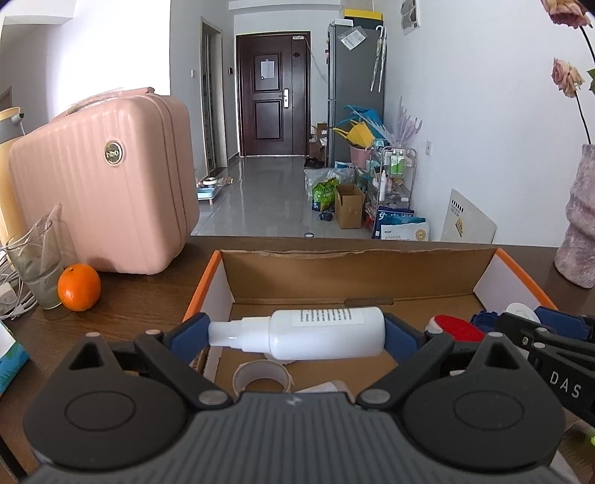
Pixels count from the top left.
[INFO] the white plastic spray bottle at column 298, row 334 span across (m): 0.025
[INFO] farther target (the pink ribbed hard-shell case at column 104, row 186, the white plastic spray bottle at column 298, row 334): pink ribbed hard-shell case
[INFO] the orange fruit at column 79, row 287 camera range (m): 0.262
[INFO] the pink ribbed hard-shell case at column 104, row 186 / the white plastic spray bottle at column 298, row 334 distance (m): 0.290
